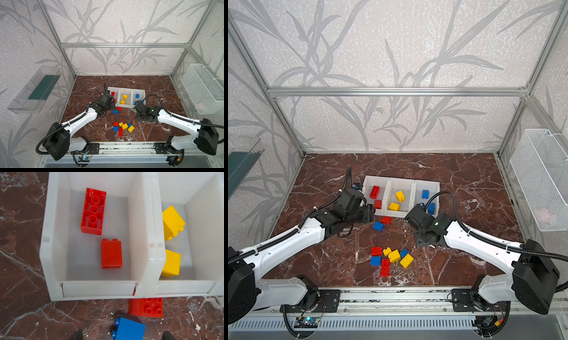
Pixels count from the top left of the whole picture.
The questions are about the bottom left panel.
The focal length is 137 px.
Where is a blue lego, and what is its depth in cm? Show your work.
Position in the image: (129, 334)
Opposite edges: (114, 328), (142, 337)
Apparent size = sqrt((142 - 114)^2 + (337 - 328)^2) = 29 px
Actual size ≈ 4.2 cm
Depth = focal length * actual size / apparent size = 137 * 4.2 / 29 = 19.8 cm
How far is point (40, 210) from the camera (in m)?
0.217
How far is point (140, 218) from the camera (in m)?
0.181
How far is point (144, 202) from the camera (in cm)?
16.9
